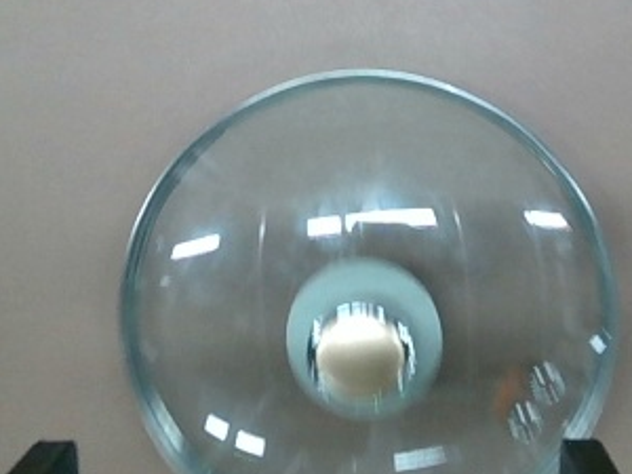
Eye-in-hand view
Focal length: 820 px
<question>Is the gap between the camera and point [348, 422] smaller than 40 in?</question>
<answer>Yes.</answer>
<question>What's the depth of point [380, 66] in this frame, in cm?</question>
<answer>38.1 cm.</answer>
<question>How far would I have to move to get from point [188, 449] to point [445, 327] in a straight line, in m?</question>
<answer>0.145 m.</answer>
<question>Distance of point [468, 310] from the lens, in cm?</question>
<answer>40.0 cm.</answer>
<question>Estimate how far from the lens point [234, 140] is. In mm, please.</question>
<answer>396 mm.</answer>
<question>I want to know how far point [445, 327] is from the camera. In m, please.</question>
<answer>0.401 m.</answer>
